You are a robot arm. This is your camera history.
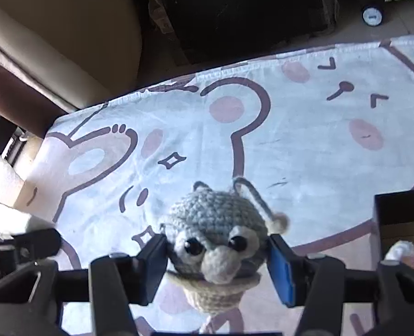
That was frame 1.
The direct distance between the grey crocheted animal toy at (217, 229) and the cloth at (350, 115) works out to 0.279 meters.
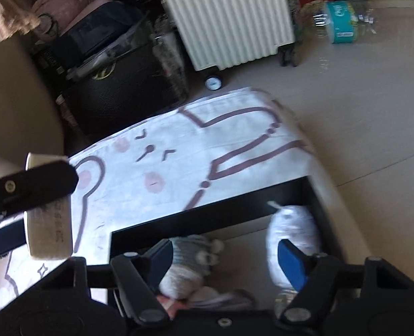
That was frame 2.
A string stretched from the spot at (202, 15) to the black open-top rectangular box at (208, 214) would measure 0.638 meters.
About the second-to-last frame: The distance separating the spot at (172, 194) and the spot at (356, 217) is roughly 0.192 meters.
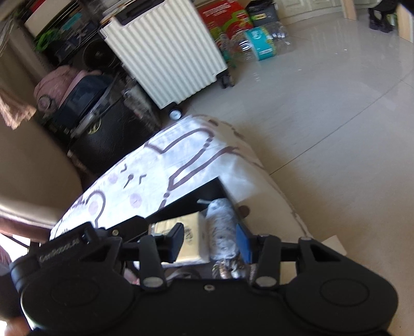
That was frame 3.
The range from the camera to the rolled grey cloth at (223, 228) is 0.210 meters.
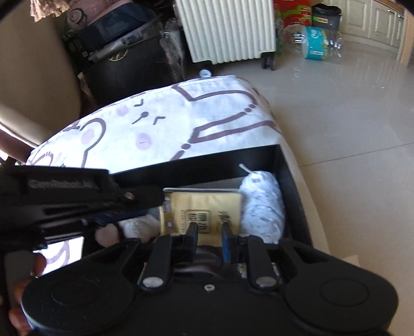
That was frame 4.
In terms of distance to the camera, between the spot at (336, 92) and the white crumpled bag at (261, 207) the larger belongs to the spot at (336, 92).
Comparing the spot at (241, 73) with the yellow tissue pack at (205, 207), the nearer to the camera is the yellow tissue pack at (205, 207).
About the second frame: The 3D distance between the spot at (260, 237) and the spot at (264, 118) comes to 0.196 meters.
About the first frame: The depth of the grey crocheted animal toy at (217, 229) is 0.124 meters.
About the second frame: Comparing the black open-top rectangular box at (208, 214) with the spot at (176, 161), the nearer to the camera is the black open-top rectangular box at (208, 214).
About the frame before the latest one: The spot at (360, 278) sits 0.046 meters from the camera.
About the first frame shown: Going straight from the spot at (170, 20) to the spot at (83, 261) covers 0.576 meters.
